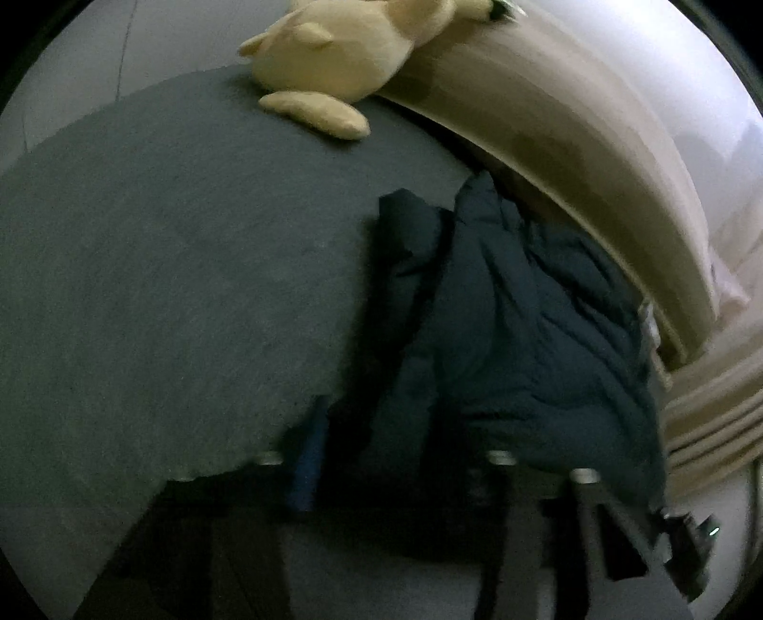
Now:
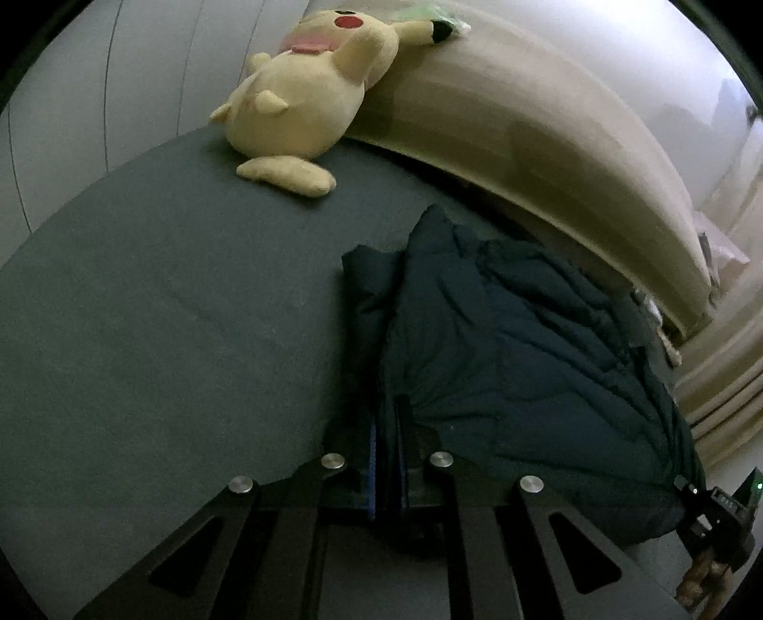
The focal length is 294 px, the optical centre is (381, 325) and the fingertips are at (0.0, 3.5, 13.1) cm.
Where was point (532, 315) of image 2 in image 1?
[572, 305]
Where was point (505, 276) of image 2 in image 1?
[545, 260]
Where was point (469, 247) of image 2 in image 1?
[512, 222]
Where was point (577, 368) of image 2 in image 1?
[610, 368]
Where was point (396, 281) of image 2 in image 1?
[441, 242]
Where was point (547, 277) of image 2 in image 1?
[586, 268]
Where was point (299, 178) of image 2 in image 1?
[332, 114]
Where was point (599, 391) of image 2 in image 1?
[624, 395]
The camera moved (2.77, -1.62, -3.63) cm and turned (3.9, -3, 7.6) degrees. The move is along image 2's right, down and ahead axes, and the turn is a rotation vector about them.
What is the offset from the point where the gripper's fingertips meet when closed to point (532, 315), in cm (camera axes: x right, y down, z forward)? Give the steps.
Match in image 1: (572, 305)
Lens distortion: too large to triangulate
Depth by eye ≈ 25.1 cm
Right of the camera ≈ 14.3 cm
Down from the camera ≈ -1.0 cm
From the fingertips = (right, down, depth) − fingertips = (14.3, -1.0, 25.1) − (0.0, 3.5, 13.1) = (14.3, -4.5, 12.0) cm
Between the fingers? no
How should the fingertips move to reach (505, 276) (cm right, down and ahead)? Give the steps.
Match in image 1: (545, 260)
Lens distortion: too large to triangulate
Depth by eye ≈ 26.2 cm
Right of the camera ≈ 11.9 cm
Down from the camera ≈ -4.7 cm
From the fingertips = (right, down, depth) − fingertips = (11.9, -4.7, 26.2) − (0.0, 3.5, 13.1) = (11.9, -8.2, 13.1) cm
Between the fingers? no
